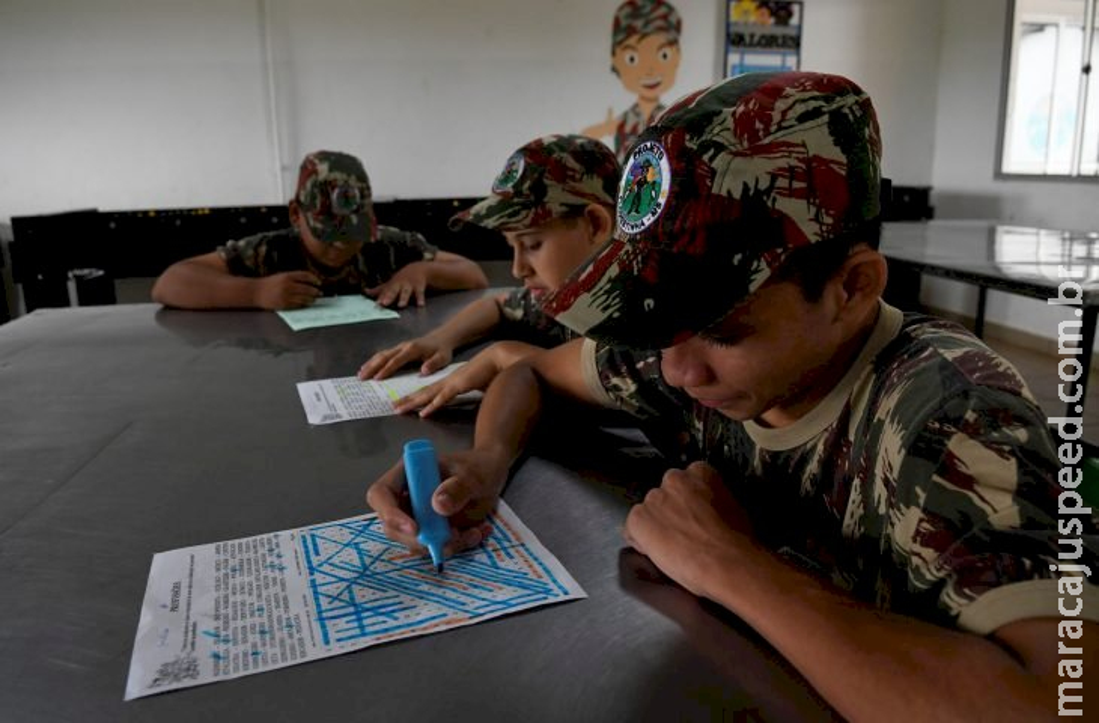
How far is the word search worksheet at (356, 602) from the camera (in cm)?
57.7
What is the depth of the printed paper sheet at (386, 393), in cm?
114.0
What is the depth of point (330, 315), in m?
1.78
